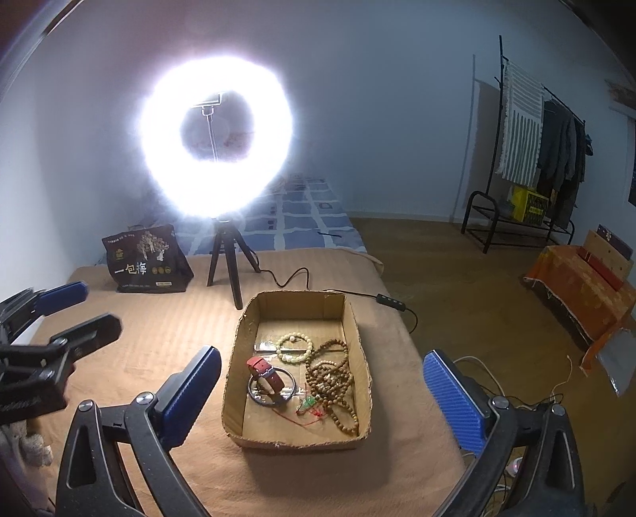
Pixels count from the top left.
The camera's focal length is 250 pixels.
farther from lens, the dark printed bag seen at (x=148, y=259) or the point at (x=353, y=316): the dark printed bag seen at (x=148, y=259)
depth reading for the shallow cardboard tray seen at (x=235, y=381): 11 in
range to the black tripod seen at (x=230, y=259): 18 in
